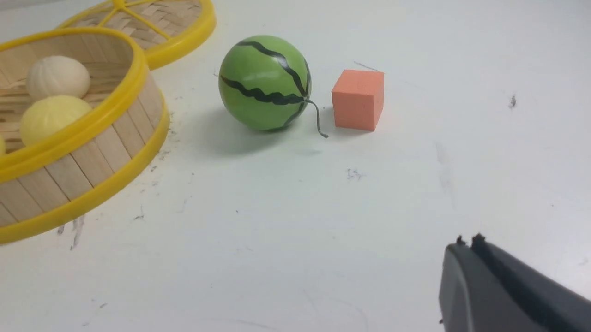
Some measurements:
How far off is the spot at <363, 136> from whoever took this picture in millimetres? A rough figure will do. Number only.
353
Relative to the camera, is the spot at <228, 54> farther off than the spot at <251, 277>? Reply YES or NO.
YES.
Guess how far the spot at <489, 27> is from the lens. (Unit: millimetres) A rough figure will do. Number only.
453
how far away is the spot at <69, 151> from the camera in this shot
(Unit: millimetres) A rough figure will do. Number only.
300
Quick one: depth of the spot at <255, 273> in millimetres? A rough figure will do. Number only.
270
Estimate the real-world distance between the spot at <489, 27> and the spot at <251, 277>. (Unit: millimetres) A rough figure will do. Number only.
372
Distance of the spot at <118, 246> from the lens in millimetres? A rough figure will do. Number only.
302
